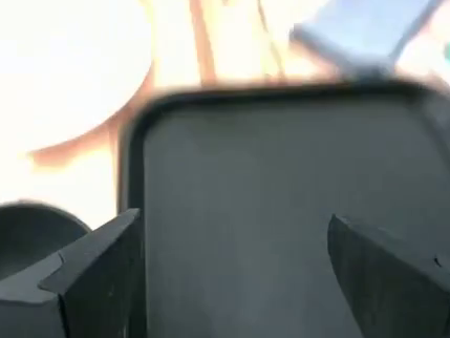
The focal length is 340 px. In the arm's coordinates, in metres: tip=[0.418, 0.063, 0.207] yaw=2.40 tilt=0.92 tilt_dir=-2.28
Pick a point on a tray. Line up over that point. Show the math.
Tray: pixel (251, 162)
Going straight down, the gripper lands at: (226, 323)
Gap right in the picture ≈ 0.033 m
Gap up in the picture ≈ 0.167 m
Picture right, in the arm's axes = (cos(yaw), sin(yaw)) = (cos(2.40), sin(2.40)) = (-0.737, 0.675)
Picture up, in the arm's axes = (-sin(yaw), cos(yaw)) = (-0.675, -0.737)
Move = gap right × picture right + gap up × picture up = 0.033 × (-0.737, 0.675) + 0.167 × (-0.675, -0.737) = (-0.137, -0.101) m
New position = tip + move = (0.418, 0.063) + (-0.137, -0.101) = (0.281, -0.038) m
Distance to move = √((-0.137)² + (-0.101)²) = 0.170 m
Already lined up (within 0.02 m)? 0.170 ≥ 0.02, so no
